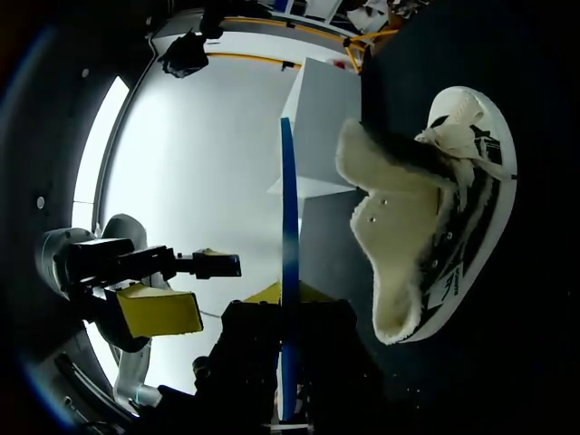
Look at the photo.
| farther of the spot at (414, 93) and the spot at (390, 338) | the spot at (414, 93) |
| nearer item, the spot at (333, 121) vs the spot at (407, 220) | the spot at (407, 220) |
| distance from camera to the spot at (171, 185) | 1360 mm |
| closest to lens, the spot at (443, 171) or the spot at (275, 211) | the spot at (443, 171) |
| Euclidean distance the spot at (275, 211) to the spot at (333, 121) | 1244 mm |
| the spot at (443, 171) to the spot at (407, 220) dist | 64 mm |
